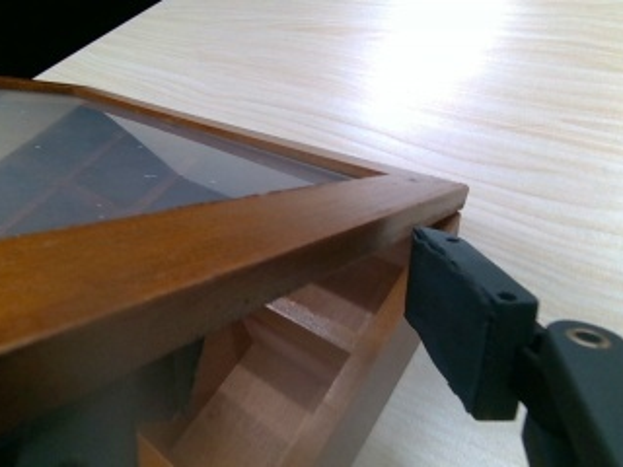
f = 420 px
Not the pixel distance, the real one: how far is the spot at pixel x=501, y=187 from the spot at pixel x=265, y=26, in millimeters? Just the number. 316
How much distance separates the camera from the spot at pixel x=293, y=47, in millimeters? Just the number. 396
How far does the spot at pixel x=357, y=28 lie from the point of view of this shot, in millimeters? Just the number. 398
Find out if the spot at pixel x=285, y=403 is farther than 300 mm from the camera nope
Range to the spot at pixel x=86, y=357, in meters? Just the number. 0.044
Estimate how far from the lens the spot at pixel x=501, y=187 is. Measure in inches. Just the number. 9.5
